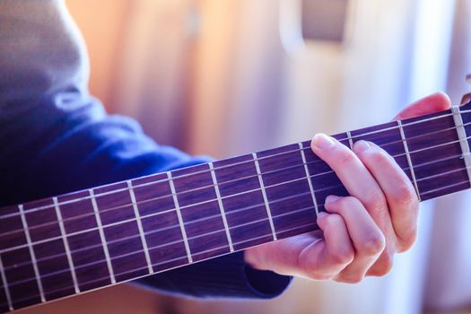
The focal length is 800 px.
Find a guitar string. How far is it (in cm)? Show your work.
Pixel: (231, 213)
Endpoints: (13, 266), (461, 170)
Apparent span = sqrt((461 - 13)**2 + (266 - 170)**2) = 458 px
Actual span ~ 29.8 cm
Distance = focal length * actual span / apparent span = 800 * 29.8 / 458 = 52.1 cm
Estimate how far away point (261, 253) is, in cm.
58.1
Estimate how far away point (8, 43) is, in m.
0.585
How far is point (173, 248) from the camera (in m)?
0.512
